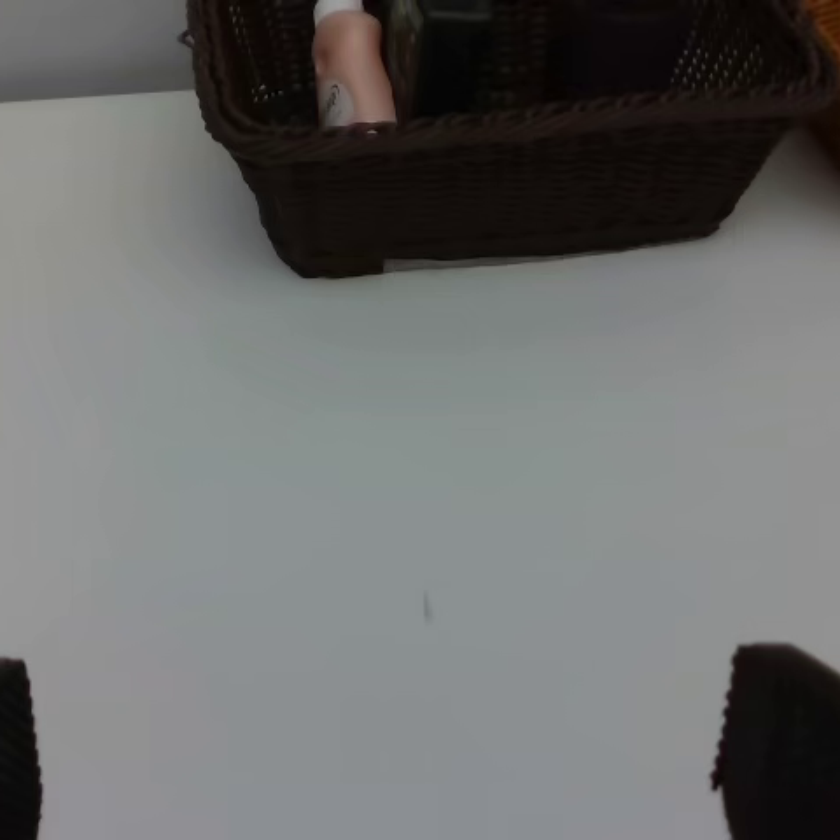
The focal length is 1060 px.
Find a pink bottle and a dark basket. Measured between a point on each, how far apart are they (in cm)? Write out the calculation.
Pink bottle: pixel (352, 86), depth ≈ 53.5 cm
Dark basket: pixel (527, 175), depth ≈ 49.5 cm
Gap across the image ≈ 9.8 cm
Depth gap = 53.5 − 49.5 = 4.0 cm
Total distance = √(gap across the image² + depth gap²) = √(9.8² + 4.0²) = 10.6 cm
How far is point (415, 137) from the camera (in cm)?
45.8
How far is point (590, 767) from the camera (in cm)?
37.9
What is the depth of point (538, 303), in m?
0.533
